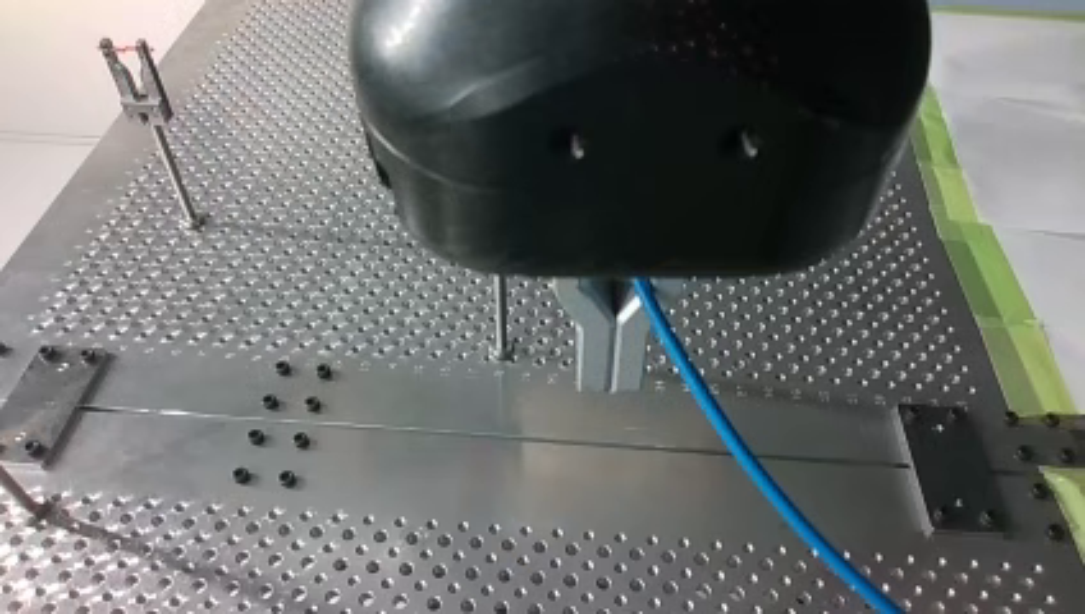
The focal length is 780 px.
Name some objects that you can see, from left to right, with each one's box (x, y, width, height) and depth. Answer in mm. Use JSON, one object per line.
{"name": "metal post", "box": [151, 125, 51, 103], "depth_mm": 613}
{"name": "metal post", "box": [491, 274, 21, 87], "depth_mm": 583}
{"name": "black metal plate", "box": [898, 404, 110, 131], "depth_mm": 523}

